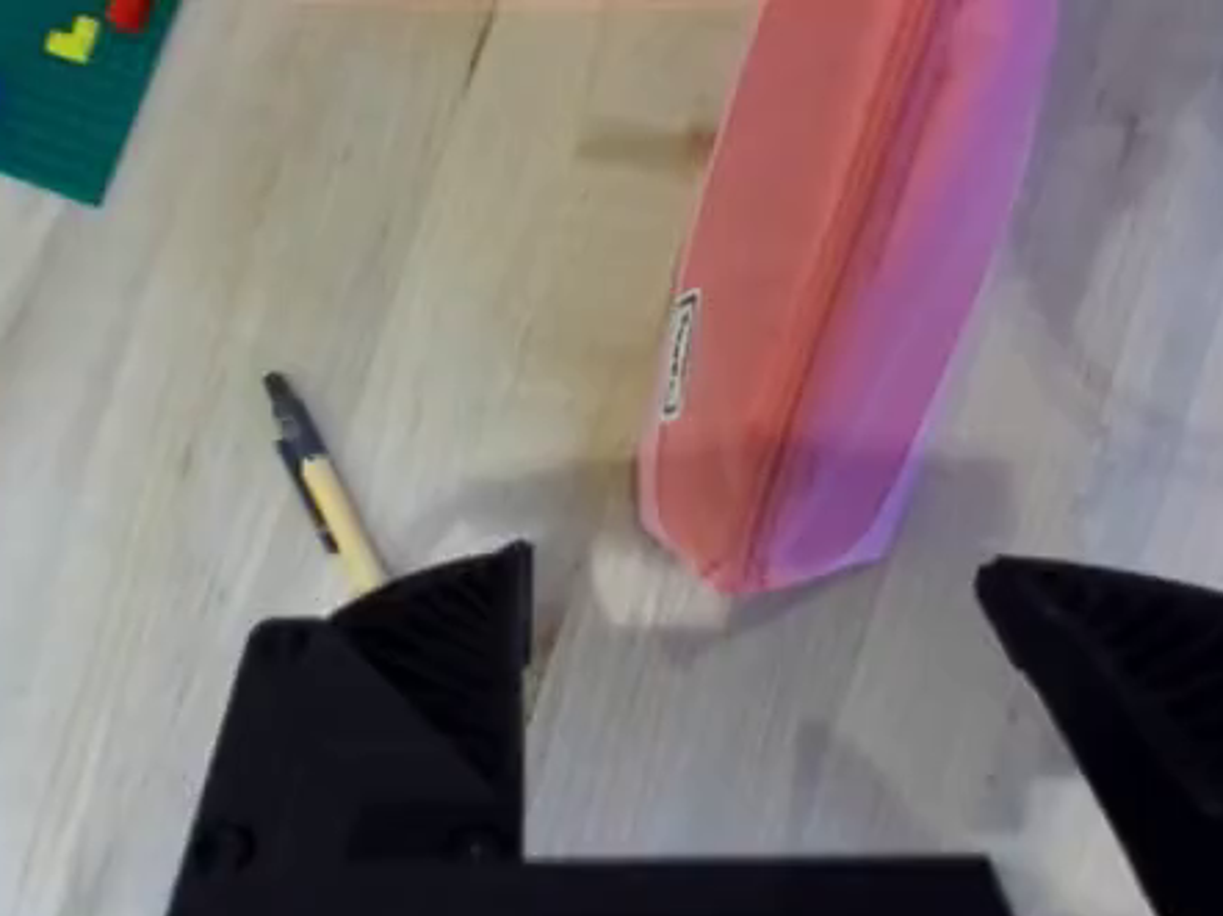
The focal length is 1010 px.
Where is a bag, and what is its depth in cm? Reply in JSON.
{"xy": [878, 128], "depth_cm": 24.2}
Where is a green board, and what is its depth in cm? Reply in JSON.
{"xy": [29, 112], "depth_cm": 37.8}
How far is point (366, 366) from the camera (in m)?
0.350
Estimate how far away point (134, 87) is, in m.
0.372
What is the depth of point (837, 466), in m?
0.246
